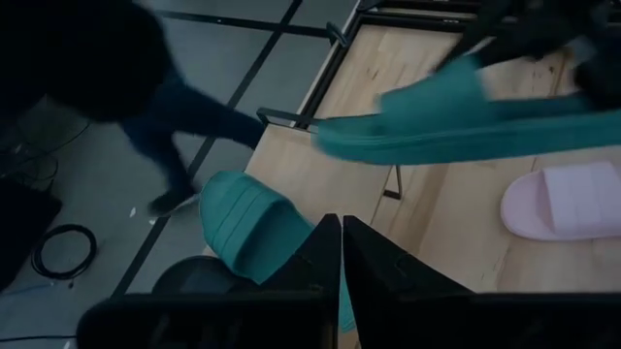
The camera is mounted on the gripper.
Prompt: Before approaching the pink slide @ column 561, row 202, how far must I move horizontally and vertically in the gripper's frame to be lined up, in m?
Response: You'd move 0.310 meters to the right and 0.111 meters down.

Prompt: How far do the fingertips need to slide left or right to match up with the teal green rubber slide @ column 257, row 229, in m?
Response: About 0.071 meters to the left.

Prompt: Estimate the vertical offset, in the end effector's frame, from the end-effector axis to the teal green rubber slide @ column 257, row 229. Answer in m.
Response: You'd move 0.116 meters down.

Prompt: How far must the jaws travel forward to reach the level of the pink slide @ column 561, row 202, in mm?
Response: Approx. 271 millimeters.

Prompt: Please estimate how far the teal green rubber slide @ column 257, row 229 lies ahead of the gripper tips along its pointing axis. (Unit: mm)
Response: Something like 208 millimeters.

